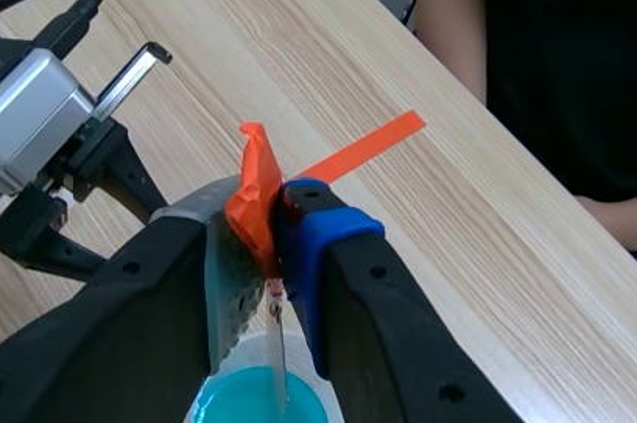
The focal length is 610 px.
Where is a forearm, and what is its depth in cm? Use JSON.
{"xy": [452, 2], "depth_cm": 69.9}
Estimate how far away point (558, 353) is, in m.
0.454
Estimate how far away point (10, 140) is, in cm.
20.9
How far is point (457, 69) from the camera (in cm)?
69.7
